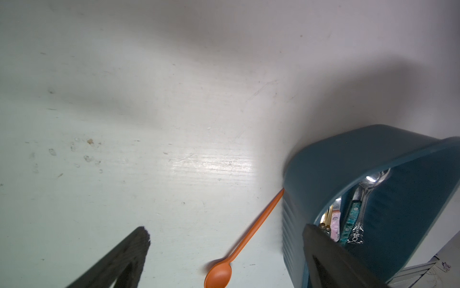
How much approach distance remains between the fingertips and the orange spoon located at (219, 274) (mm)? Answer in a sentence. Projected onto the approach axis, the distance from the fingertips to the orange spoon located at (219, 274) comes to 65 mm.
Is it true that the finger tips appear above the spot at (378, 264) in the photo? Yes.
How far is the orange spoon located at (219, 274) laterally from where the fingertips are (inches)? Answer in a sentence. The left-right offset of the orange spoon located at (219, 274) with respect to the end effector is 0.5 in to the left.
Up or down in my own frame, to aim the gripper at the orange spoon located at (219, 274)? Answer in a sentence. In the gripper frame, the vertical direction toward the orange spoon located at (219, 274) is down.
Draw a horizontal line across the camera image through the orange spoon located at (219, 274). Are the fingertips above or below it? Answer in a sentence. In the camera image, the fingertips are above the orange spoon located at (219, 274).
